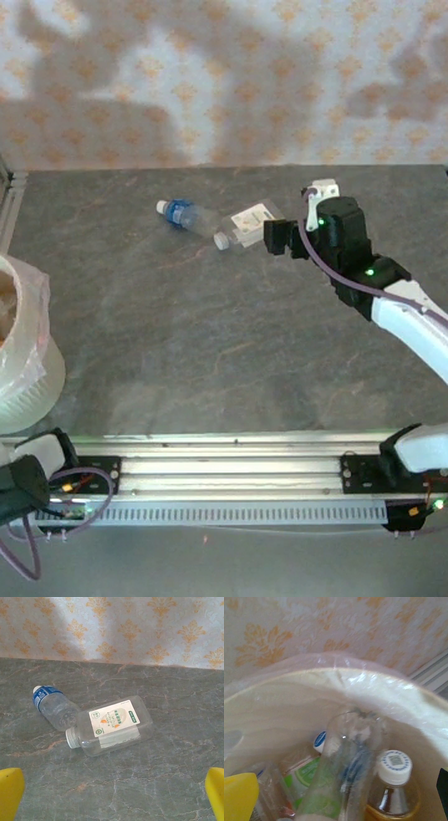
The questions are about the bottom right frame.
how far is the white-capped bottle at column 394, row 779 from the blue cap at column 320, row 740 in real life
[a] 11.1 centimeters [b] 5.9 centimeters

[a]

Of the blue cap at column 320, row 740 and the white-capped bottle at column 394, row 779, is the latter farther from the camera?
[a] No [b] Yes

[a]

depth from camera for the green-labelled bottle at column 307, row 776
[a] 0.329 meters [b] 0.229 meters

[b]

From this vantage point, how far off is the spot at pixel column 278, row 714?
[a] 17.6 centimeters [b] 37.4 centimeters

[a]

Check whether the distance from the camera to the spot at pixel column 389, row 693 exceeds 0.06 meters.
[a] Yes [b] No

[a]

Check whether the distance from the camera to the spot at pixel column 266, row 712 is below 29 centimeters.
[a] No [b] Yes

[b]

